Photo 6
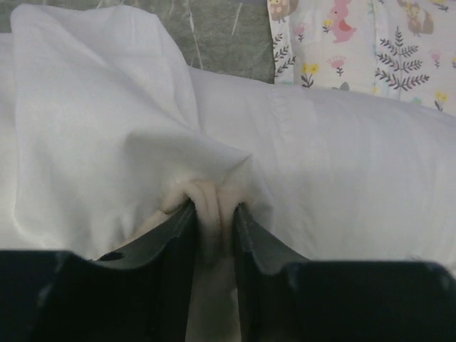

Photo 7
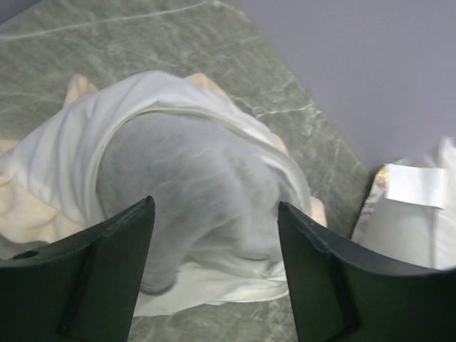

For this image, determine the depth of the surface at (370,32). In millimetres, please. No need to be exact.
476 mm
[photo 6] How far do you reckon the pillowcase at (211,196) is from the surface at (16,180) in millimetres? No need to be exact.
96 mm
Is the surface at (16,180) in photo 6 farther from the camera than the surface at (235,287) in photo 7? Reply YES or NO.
NO
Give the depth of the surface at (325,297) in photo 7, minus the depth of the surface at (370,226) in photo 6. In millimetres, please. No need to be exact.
-93 mm
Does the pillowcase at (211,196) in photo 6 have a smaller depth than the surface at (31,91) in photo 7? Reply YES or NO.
YES
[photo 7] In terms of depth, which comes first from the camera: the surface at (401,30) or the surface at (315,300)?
the surface at (315,300)
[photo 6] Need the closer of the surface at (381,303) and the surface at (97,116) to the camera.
the surface at (381,303)
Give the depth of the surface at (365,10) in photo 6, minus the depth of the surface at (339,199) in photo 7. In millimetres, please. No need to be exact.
-220 mm
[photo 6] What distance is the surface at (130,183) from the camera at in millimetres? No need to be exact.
133 mm
